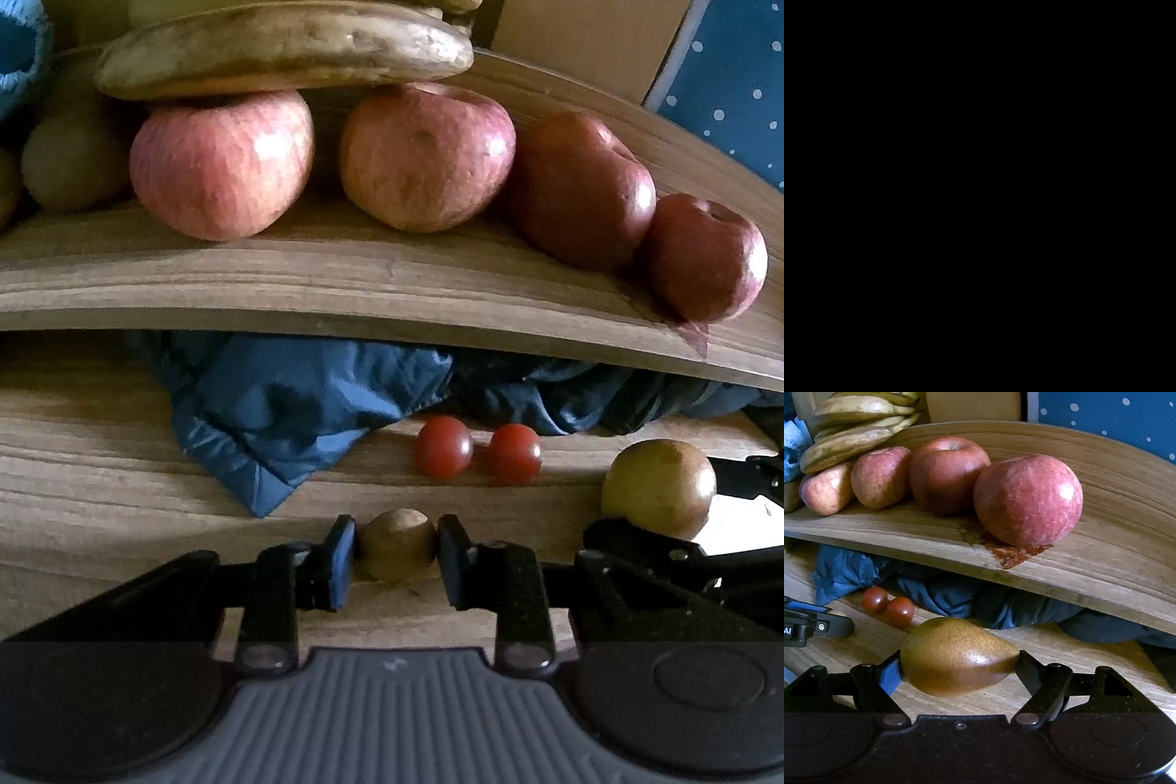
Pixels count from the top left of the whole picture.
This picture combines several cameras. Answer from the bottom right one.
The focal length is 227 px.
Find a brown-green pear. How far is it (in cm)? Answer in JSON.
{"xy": [956, 657], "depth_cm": 11.1}
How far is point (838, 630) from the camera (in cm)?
16.9
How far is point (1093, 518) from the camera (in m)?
0.154
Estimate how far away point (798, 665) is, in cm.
17.5
